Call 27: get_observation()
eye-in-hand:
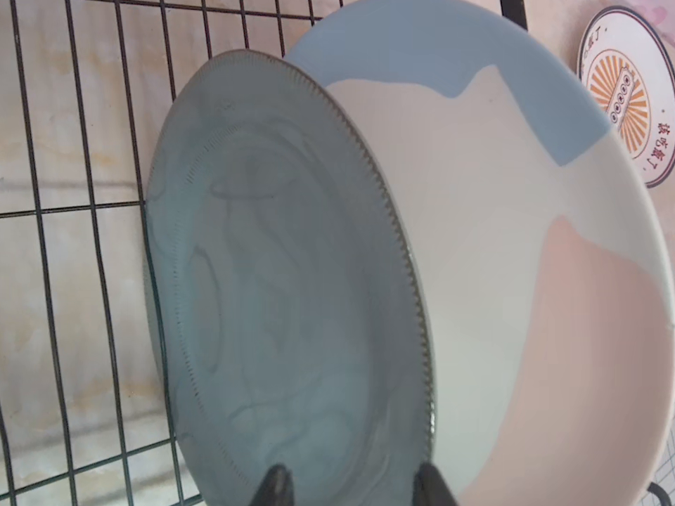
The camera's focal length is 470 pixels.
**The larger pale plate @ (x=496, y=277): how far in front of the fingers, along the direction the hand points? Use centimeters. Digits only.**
9.3

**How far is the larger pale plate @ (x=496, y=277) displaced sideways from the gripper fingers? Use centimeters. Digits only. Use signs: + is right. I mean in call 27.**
5.9

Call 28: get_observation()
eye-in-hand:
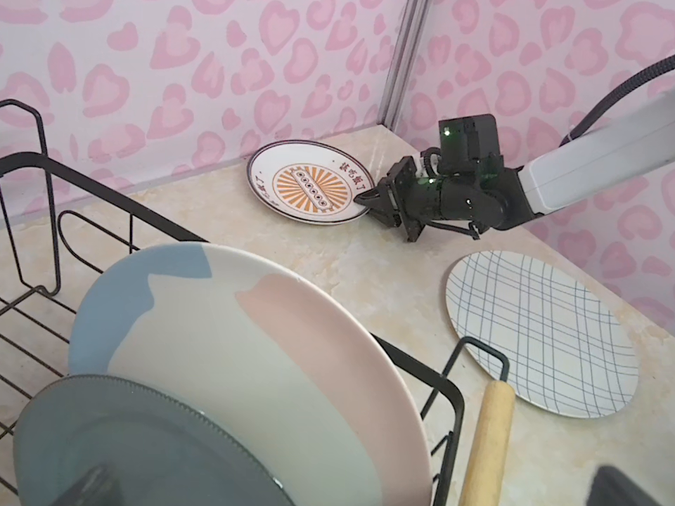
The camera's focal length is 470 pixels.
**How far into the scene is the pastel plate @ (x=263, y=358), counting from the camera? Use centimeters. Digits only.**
27.3

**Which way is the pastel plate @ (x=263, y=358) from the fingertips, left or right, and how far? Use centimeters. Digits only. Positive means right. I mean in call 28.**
-4.7

